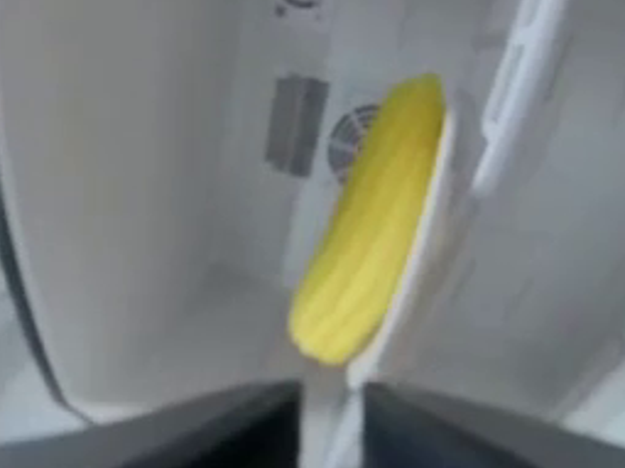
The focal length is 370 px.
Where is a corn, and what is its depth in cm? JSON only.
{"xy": [368, 224], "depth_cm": 15.9}
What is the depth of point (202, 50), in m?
0.250
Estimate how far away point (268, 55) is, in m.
0.296
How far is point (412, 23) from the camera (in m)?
0.261
